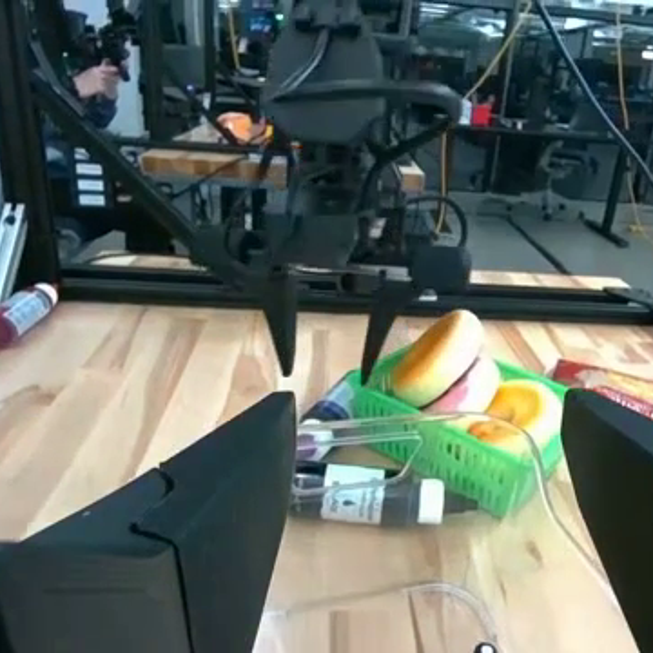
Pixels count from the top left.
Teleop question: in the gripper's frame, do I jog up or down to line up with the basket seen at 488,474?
You'd move down.
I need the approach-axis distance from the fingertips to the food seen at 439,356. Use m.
Roughly 0.287 m ahead of the tips.
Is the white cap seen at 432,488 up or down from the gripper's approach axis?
Move down.
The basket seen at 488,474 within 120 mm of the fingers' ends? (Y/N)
N
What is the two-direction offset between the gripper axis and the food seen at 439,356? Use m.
You'd move 0.026 m to the right and 0.115 m down.
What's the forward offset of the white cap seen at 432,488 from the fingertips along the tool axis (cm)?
About 21.3 cm, forward only.
